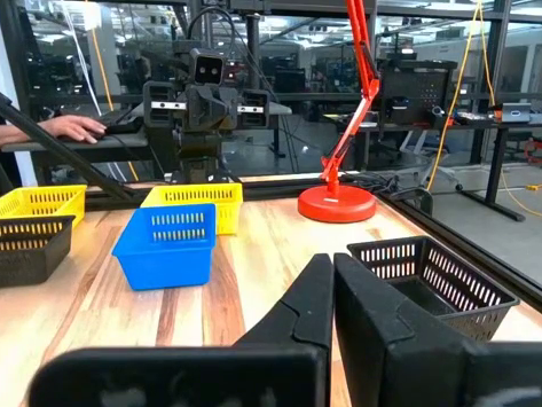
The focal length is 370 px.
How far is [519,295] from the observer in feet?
1.372

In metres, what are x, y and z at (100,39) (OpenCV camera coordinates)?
(-1.484, -1.433, 3.331)

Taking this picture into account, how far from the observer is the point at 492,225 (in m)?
2.749

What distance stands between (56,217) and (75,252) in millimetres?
58

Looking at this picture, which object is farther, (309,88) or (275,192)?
(309,88)

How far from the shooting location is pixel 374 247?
0.454 meters

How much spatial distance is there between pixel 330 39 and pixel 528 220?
236.2cm

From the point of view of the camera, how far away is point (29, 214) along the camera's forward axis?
0.631 meters

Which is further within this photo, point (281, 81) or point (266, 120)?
point (281, 81)

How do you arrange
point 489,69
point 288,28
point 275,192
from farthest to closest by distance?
point 489,69
point 288,28
point 275,192

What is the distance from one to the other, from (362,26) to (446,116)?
198.2 centimetres

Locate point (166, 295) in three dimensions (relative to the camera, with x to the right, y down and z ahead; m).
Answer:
(-0.123, 0.110, 0.452)

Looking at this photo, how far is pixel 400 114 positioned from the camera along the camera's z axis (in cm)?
234.5

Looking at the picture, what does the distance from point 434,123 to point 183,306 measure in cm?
241.9

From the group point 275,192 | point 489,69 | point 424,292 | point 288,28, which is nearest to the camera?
point 424,292

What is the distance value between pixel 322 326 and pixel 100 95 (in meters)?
3.839

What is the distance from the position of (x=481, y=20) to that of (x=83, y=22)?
12.353 feet

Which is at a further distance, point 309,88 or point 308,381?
point 309,88

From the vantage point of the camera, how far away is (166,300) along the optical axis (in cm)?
43.9

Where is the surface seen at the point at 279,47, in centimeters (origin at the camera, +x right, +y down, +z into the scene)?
(8.1, -145.5, 344.9)

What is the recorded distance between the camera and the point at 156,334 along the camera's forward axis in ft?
1.262

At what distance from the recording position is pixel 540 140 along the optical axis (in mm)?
4304

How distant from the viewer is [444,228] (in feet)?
1.931
